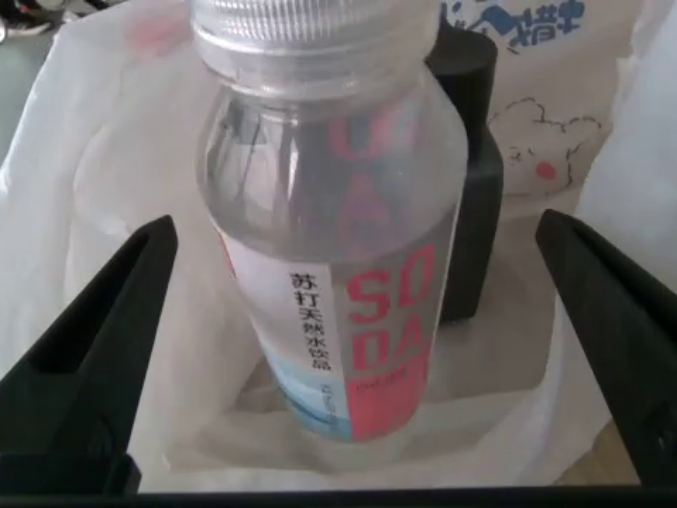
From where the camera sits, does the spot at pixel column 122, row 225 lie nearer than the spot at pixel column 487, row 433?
yes
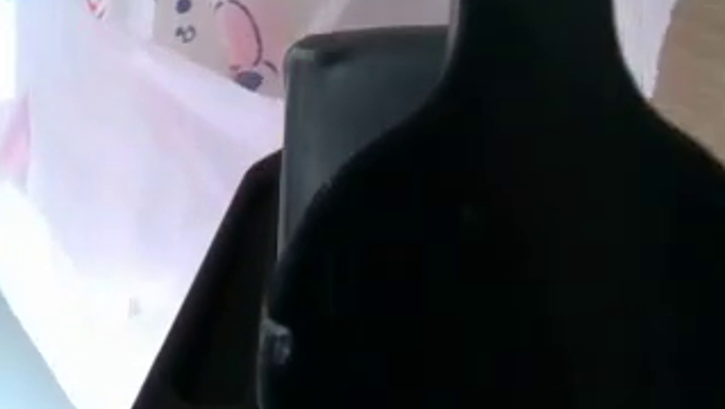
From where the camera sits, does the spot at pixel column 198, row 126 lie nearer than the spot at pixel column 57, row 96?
no
